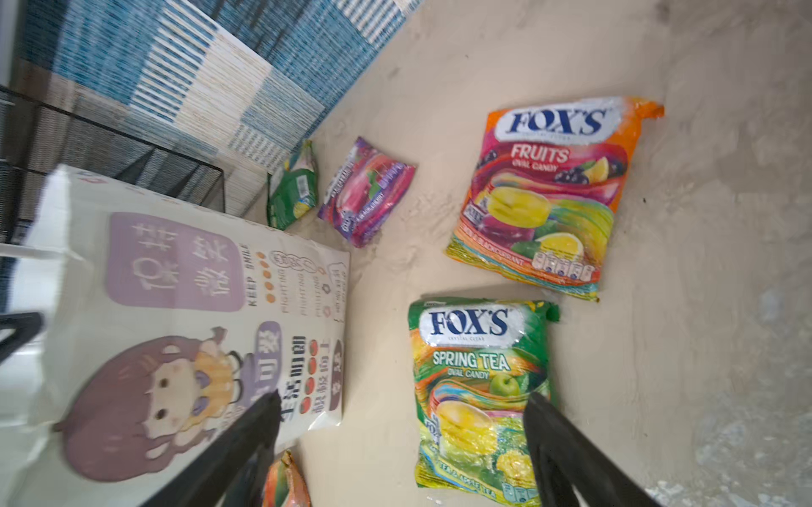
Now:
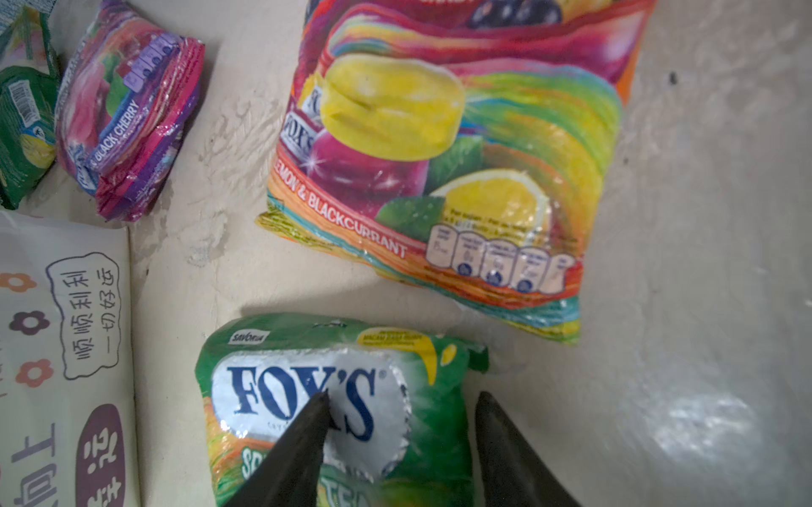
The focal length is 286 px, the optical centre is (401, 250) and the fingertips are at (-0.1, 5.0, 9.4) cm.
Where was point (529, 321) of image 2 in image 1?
[575, 291]
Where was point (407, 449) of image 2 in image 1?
[520, 335]
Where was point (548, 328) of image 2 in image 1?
[583, 294]
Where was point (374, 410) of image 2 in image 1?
[507, 322]
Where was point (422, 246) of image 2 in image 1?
[530, 260]
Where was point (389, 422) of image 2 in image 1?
[512, 325]
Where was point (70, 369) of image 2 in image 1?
[334, 315]
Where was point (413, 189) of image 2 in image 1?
[528, 238]
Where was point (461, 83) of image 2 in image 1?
[548, 201]
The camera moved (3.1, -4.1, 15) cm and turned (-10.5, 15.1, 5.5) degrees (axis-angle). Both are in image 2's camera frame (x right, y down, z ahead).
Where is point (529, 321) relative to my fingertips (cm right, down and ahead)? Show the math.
Same point in image 1: (575, 291)
Lens distortion: small
With the camera's turn undone = (575, 291) rotated by (10.5, -15.1, -5.5) degrees = (484, 225)
Parallax in y = 225 - 321 = -96 px
Pixels from centre = 225 - 250 = -25 px
Depth = (focal length · move down - pixels from centre · move ahead) / parallax = (286 · (-4.1) - (-25) · 15) / (-96) = (-1172.6 - (-375)) / (-96) = -797.6 / (-96) = 8.3 cm
Right of the camera ≈ 3.7 cm
Down from the camera ≈ 1.9 cm
Offset = (right, down, depth) - fingertips = (3.7, 1.9, 8.3) - (-0.1, 5.0, 9.4) = (3.8, -3.1, -1.1) cm
Between the fingers? no
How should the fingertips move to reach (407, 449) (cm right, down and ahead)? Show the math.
Same point in image 1: (520, 335)
Lens distortion: small
With the camera's turn undone = (520, 335) rotated by (10.5, -15.1, -5.5) degrees = (441, 269)
Parallax in y = 269 - 449 = -180 px
Pixels from centre = 269 - 250 = 19 px
Depth = (focal length · move down - pixels from centre · move ahead) / parallax = (286 · (-4.1) - 19 · 15) / (-180) = (-1172.6 - 285) / (-180) = -1457.6 / (-180) = 8.1 cm
Right of the camera ≈ 0.2 cm
Down from the camera ≈ 5.3 cm
Offset = (right, down, depth) - fingertips = (0.2, 5.3, 8.1) - (-0.1, 5.0, 9.4) = (0.3, 0.3, -1.3) cm
Between the fingers? yes
